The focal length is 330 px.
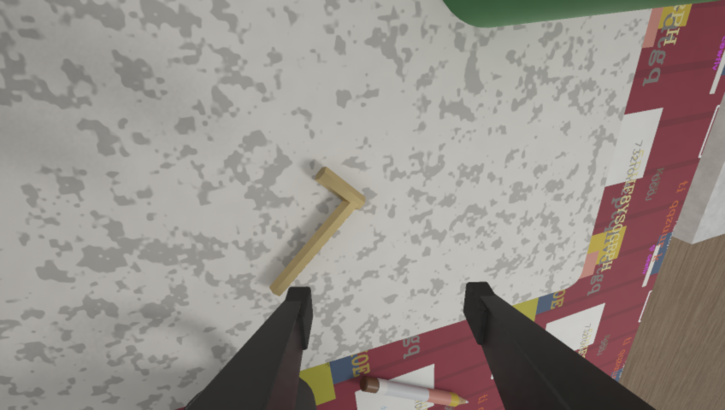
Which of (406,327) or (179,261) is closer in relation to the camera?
(179,261)

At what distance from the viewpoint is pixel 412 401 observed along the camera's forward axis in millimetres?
279

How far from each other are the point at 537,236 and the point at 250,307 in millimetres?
203

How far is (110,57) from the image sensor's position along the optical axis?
0.130 metres

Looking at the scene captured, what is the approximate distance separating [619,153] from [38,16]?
324 mm

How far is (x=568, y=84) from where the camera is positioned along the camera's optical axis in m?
0.200

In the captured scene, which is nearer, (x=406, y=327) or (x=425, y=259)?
(x=425, y=259)

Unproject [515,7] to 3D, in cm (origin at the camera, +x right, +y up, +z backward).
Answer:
(5.9, 7.7, -12.9)

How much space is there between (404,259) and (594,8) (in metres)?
0.153

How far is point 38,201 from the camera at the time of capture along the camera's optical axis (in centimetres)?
14.1

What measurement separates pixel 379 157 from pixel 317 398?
0.182 metres

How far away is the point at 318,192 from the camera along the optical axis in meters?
0.178

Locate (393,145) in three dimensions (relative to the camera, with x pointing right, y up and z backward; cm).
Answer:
(1.7, 3.2, -18.1)

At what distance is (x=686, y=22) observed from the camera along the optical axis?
0.211 m

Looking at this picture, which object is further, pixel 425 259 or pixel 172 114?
pixel 425 259

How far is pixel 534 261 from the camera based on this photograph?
0.837ft

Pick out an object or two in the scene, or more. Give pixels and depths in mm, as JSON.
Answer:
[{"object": "pen", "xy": [409, 391], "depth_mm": 258}, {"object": "hex key", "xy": [325, 231], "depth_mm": 180}]

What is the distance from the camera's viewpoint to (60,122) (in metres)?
0.133
